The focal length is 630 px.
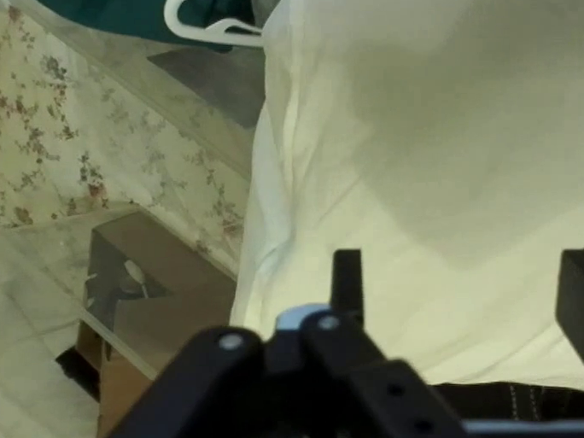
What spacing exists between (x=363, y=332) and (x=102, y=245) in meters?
0.963

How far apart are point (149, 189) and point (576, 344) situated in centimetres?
96.1

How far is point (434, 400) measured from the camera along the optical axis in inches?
3.64

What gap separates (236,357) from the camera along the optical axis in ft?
0.371

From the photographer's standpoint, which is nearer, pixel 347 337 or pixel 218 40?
pixel 347 337

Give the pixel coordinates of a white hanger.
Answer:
(219,4)

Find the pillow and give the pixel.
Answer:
[569,116]

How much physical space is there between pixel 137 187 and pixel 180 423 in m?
1.011

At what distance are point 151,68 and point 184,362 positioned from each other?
637 millimetres

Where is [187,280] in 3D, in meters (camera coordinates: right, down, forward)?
(-0.162, 0.096, 1.002)

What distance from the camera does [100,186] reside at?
3.703 ft

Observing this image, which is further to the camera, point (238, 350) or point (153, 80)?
point (153, 80)

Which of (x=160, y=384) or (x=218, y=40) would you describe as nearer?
(x=160, y=384)

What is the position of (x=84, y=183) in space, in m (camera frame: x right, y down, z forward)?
(-0.365, -0.063, 1.152)

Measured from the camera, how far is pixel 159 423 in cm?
9.7

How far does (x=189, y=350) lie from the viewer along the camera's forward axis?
4.57 inches

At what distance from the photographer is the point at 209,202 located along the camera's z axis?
0.989 meters

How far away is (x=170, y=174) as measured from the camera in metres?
1.022

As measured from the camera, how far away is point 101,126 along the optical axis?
3.532 ft
